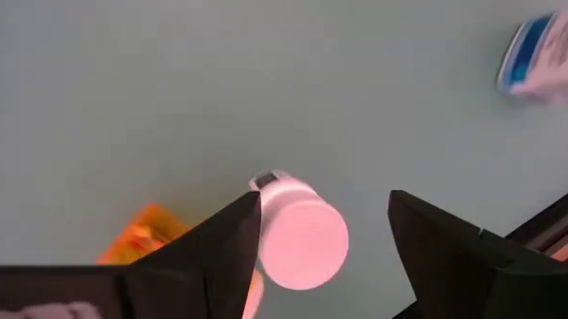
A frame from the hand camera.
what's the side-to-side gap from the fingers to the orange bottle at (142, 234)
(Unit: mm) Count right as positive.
-90
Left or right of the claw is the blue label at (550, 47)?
right
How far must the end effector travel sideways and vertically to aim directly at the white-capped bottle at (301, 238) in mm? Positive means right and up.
-8, -16
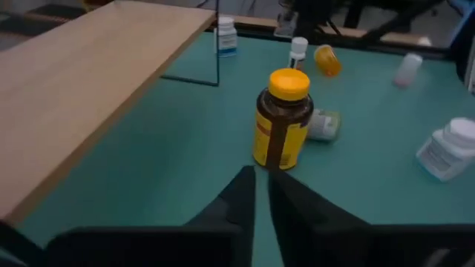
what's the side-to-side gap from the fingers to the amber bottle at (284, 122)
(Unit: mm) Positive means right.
41
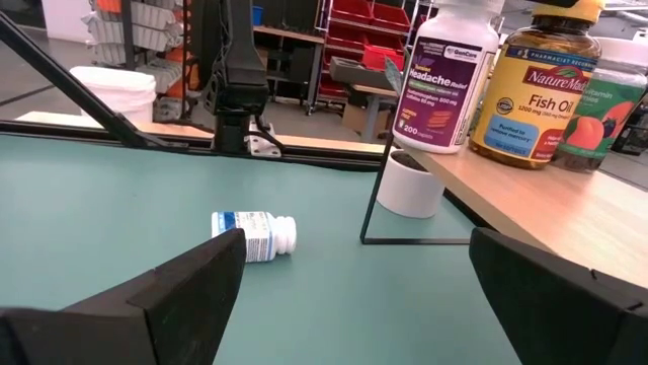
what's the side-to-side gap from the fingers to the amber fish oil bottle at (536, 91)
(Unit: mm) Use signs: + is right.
156
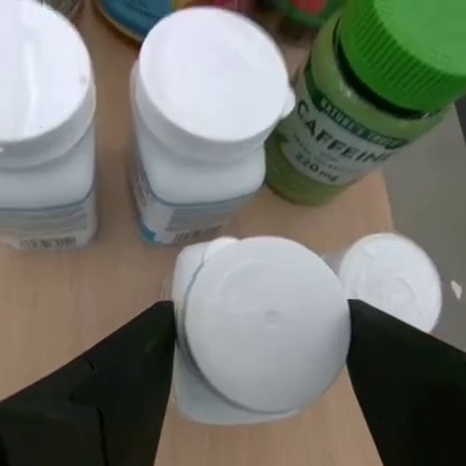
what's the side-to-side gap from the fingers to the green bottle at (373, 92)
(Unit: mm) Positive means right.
37
